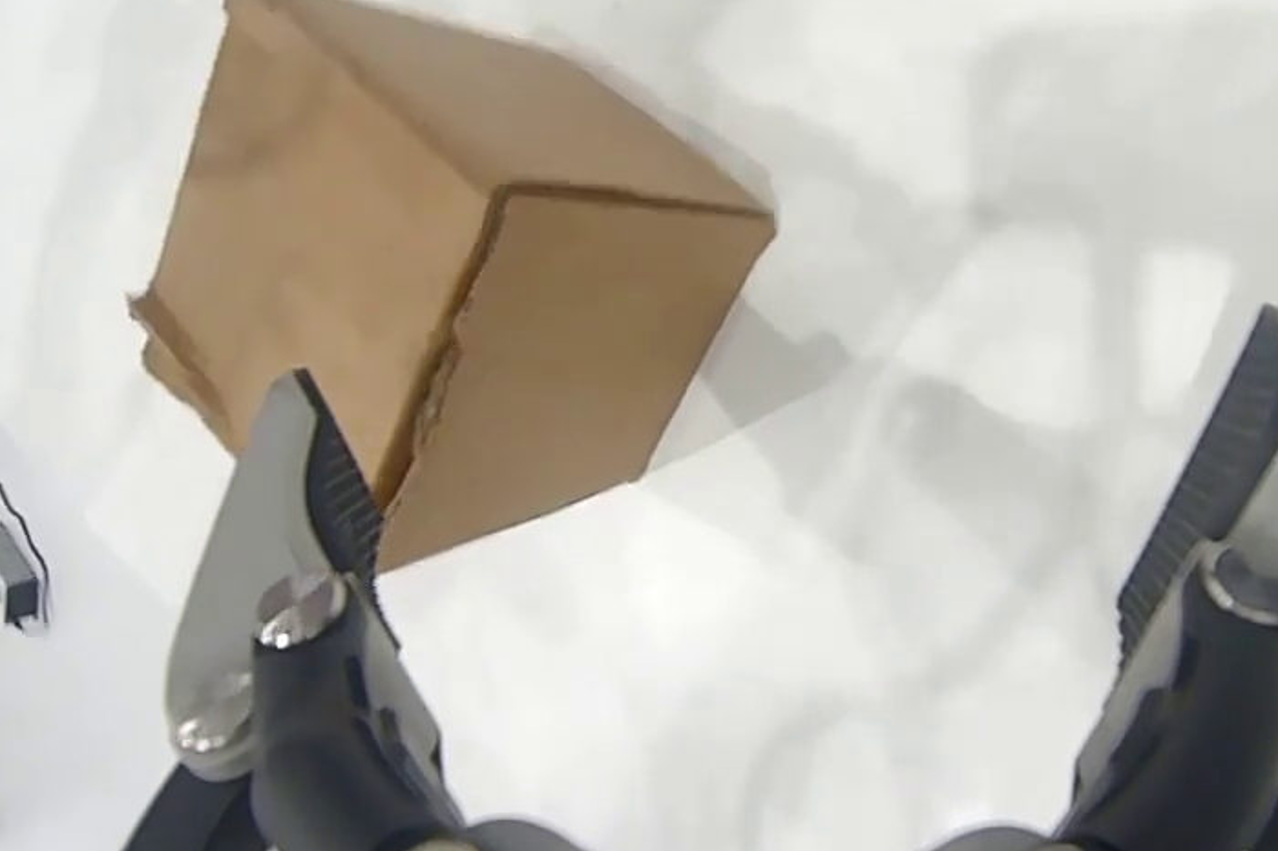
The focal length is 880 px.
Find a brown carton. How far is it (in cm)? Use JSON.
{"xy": [501, 269], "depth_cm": 13.4}
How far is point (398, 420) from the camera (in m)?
0.139
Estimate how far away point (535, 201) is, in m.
0.132
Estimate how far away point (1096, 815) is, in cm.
6.5
